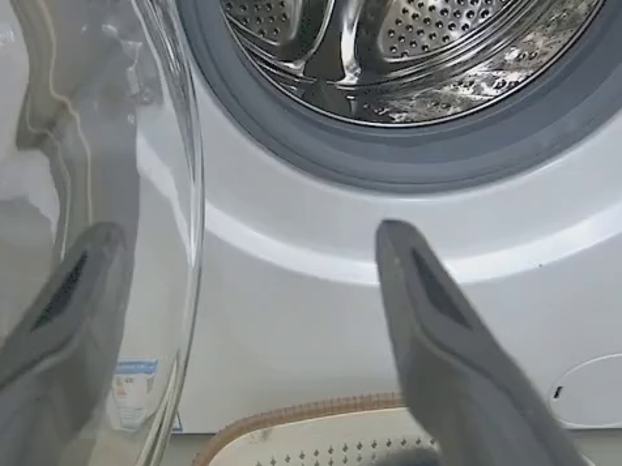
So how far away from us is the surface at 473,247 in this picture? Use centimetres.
53.1cm

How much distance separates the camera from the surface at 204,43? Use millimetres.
421mm

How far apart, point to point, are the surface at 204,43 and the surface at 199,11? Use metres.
0.022m

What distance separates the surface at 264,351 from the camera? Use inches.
23.1in

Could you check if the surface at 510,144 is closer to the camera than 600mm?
yes

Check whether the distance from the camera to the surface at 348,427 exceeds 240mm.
yes

